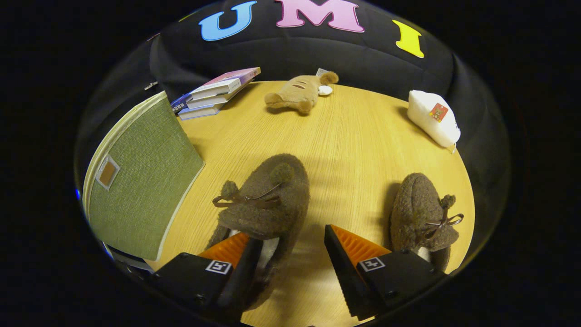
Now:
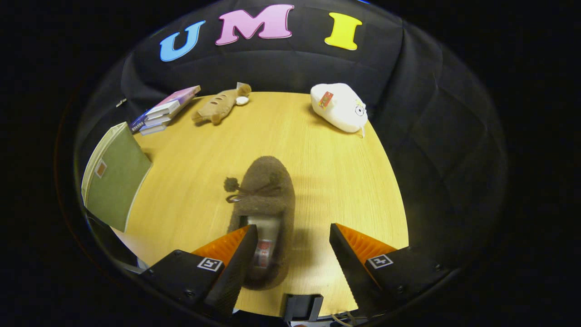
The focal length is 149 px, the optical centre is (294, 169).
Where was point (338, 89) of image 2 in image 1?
[441, 101]
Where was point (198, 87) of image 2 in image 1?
[258, 69]
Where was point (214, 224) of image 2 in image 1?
hidden
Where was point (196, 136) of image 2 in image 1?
[276, 127]
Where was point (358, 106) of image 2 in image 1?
[452, 122]
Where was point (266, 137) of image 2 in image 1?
[380, 142]
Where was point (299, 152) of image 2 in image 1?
[419, 166]
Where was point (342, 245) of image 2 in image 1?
on the gripper
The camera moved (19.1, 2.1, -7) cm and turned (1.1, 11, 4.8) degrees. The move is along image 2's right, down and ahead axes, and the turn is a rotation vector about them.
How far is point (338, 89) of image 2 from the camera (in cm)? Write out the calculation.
Match in image 1: (441, 101)
Lens distortion: too large to triangulate
Depth by eye ≈ 33.3 cm
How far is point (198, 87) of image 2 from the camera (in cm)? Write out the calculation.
Match in image 1: (258, 69)
Lens distortion: too large to triangulate
Depth by eye ≈ 47.8 cm
